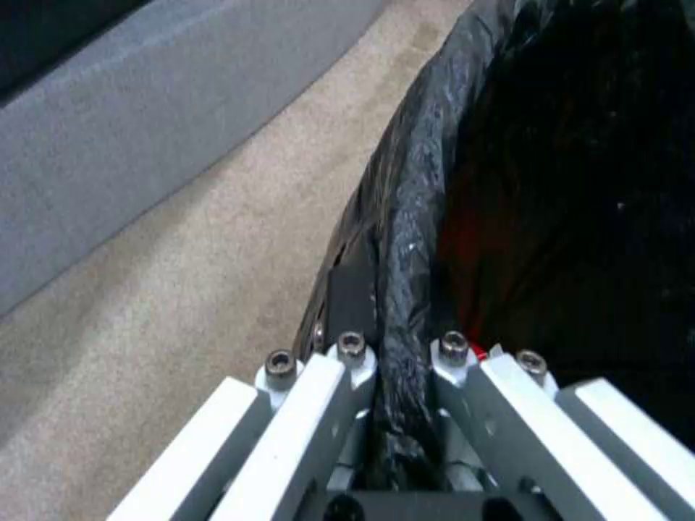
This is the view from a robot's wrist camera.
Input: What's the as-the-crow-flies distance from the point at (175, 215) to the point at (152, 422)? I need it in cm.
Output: Straight line: 20.5 centimeters.
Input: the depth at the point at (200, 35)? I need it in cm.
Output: It's 40.3 centimeters away.
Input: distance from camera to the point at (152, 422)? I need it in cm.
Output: It's roughly 36.5 centimeters from the lens.
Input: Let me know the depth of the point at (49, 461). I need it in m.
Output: Looks like 0.341 meters.
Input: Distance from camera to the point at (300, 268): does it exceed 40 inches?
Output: Nope
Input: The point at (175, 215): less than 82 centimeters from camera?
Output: Yep
